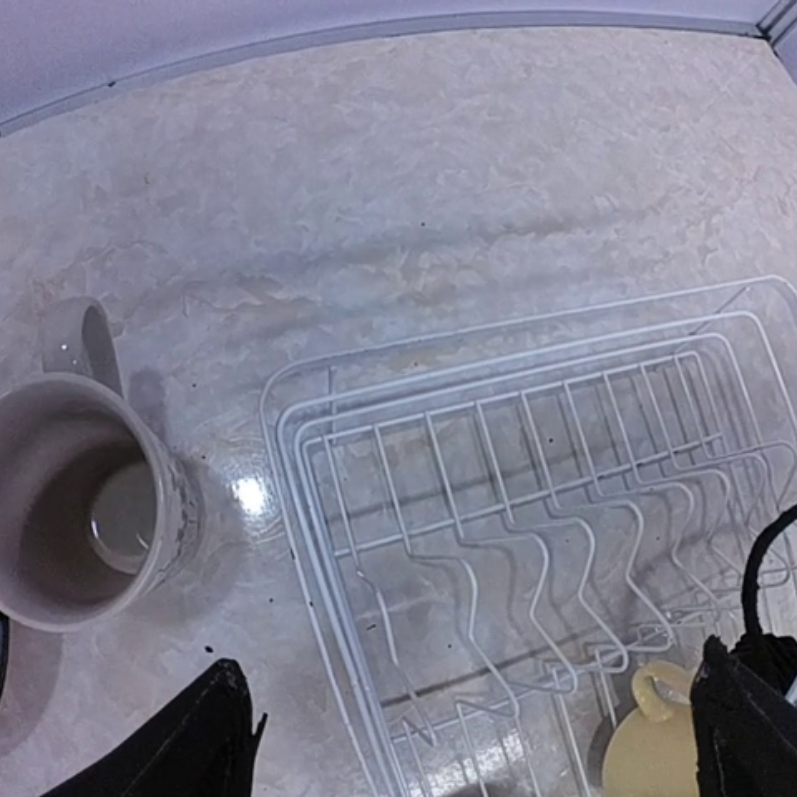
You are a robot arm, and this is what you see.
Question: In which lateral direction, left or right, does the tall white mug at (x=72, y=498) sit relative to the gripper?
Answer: left

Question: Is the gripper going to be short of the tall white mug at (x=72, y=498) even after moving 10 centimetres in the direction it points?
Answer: yes

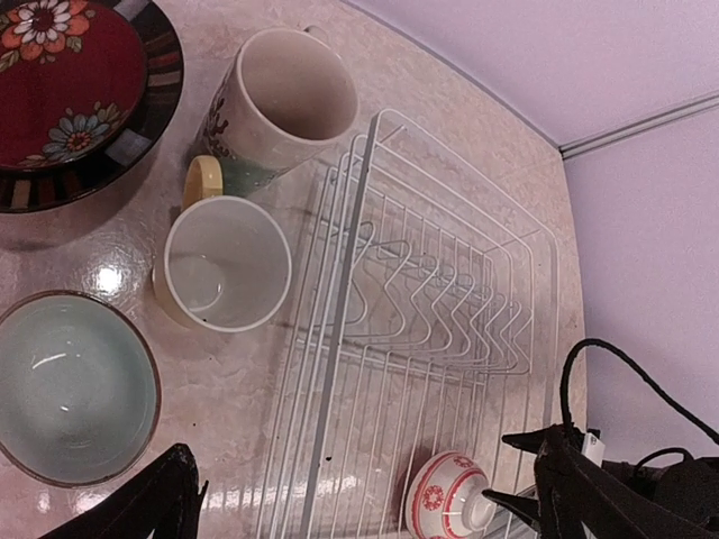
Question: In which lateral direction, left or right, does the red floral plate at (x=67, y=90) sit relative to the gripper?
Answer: left

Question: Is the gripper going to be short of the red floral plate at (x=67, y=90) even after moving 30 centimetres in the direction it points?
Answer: no

